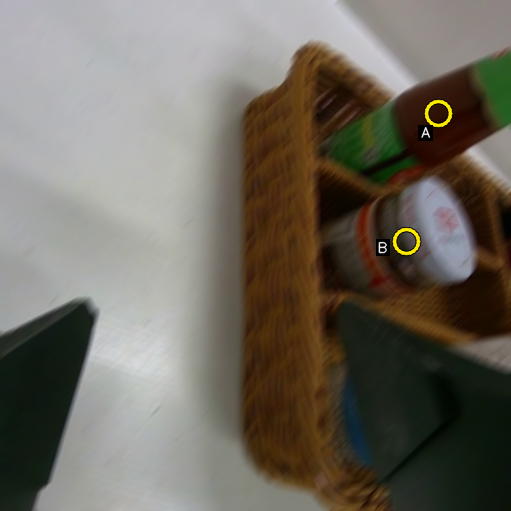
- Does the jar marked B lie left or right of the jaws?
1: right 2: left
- 1
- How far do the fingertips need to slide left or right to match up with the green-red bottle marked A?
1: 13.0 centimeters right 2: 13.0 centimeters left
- 1
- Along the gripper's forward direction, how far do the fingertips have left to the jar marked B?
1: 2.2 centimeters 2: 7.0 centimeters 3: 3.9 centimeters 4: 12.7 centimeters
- 2
